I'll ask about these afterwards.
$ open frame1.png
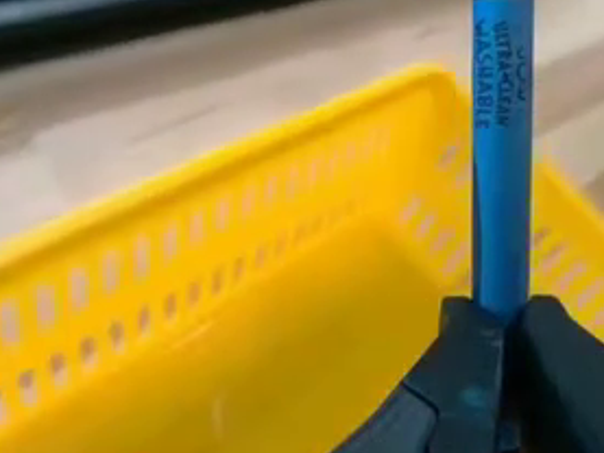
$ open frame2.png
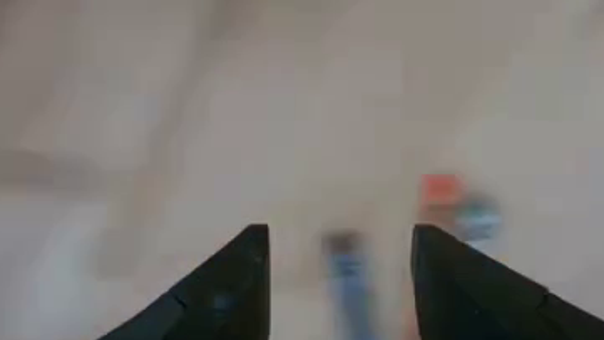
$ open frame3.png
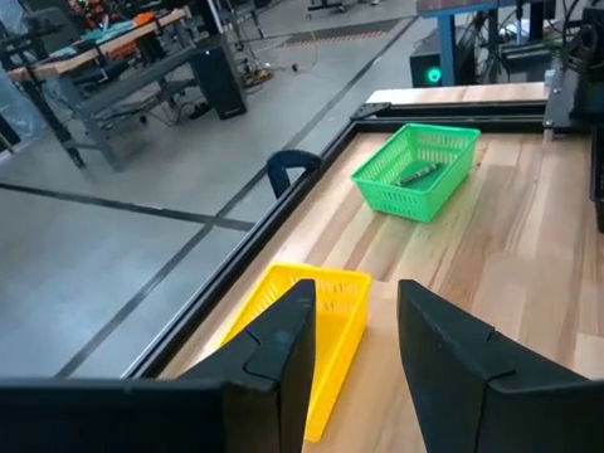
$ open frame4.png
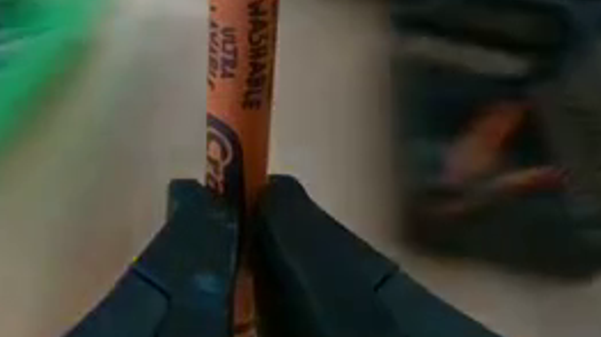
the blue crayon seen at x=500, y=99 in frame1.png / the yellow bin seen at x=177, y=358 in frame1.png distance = 0.12m.
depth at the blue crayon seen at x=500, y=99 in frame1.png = 0.09m.
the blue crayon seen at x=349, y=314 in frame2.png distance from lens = 0.22m.
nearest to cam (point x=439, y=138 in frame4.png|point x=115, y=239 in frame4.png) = Point x=115, y=239 in frame4.png.
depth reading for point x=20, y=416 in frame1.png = 0.17m.
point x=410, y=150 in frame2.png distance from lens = 0.18m.
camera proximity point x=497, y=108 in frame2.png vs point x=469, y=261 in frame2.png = Point x=469, y=261 in frame2.png.
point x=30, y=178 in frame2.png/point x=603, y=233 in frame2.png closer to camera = Point x=30, y=178 in frame2.png.
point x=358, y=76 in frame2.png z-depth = 0.17m.
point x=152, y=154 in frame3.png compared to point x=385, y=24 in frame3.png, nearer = Point x=152, y=154 in frame3.png.
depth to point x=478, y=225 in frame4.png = 0.31m.
